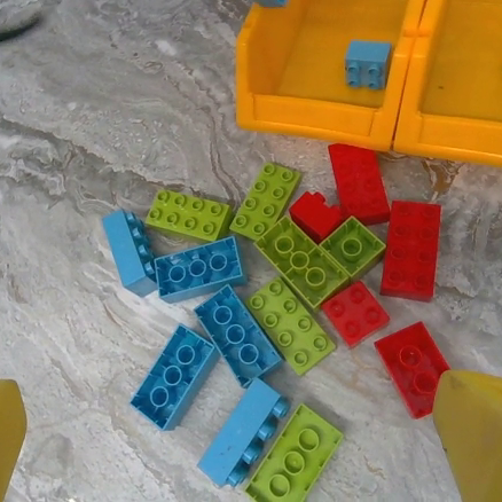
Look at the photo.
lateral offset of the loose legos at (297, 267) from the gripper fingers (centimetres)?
5.0 right
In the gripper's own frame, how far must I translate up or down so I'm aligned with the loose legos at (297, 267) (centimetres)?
8.4 down
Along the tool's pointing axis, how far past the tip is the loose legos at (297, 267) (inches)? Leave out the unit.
7.7
